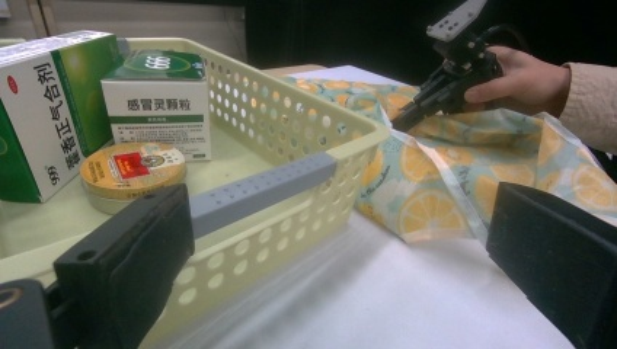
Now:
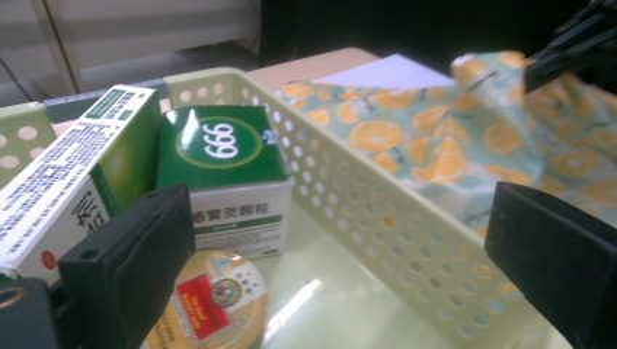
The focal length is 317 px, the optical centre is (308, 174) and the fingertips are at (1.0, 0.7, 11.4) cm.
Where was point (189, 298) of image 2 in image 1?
[122, 161]
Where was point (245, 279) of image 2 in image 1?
[169, 156]
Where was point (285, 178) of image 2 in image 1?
[202, 80]
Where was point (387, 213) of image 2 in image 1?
[283, 110]
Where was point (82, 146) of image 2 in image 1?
[49, 44]
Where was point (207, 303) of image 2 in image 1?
[135, 165]
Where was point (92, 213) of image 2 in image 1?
[50, 80]
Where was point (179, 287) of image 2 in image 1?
[115, 156]
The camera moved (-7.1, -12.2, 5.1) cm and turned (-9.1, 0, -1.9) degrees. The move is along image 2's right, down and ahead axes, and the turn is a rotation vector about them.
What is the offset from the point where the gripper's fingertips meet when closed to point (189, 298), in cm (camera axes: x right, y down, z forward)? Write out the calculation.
Match in image 1: (122, 161)
Lens distortion: small
With the camera's turn undone = (122, 161) rotated by (9.1, 0, 1.9) degrees = (119, 103)
Shift in y = 103 − 298 = -195 px
Pixels from centre = 103 − 174 = -71 px
Depth = (focal length × move down − pixels from centre × move ahead) ÷ shift = (317 × (-12.2) − (-71) × 5.1) ÷ (-195) = (-3867.4 − (-362.1)) ÷ (-195) = -3505.3 ÷ (-195) = 18.0 cm
Right of the camera = (x − centre x) × depth ÷ focal length = (189 − 308) × 18.0 ÷ 317 = -6.8 cm
Down from the camera = (y − centre y) × depth ÷ focal length = (298 − 174) × 18.0 ÷ 317 = 7.0 cm
Offset = (right, down, depth) − fingertips = (-6.8, 7.0, 18.0) − (1.0, 0.7, 11.4) = (-7.8, 6.3, 6.6) cm
Between the fingers? no
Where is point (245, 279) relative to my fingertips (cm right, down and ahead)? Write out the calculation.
Match in image 1: (169, 156)
Lens distortion: small
With the camera's turn undone = (169, 156) rotated by (9.1, 0, 1.9) degrees = (167, 100)
Shift in y = 100 − 279 = -179 px
Pixels from centre = 100 − 174 = -74 px
Depth = (focal length × move down − pixels from centre × move ahead) ÷ shift = (317 × (-12.2) − (-74) × 5.1) ÷ (-179) = (-3867.4 − (-377.4)) ÷ (-179) = -3490 ÷ (-179) = 19.5 cm
Right of the camera = (x − centre x) × depth ÷ focal length = (245 − 308) × 19.5 ÷ 317 = -3.9 cm
Down from the camera = (y − centre y) × depth ÷ focal length = (279 − 174) × 19.5 ÷ 317 = 6.5 cm
Offset = (right, down, depth) − fingertips = (-3.9, 6.5, 19.5) − (1.0, 0.7, 11.4) = (-4.9, 5.8, 8.1) cm
Between the fingers? no
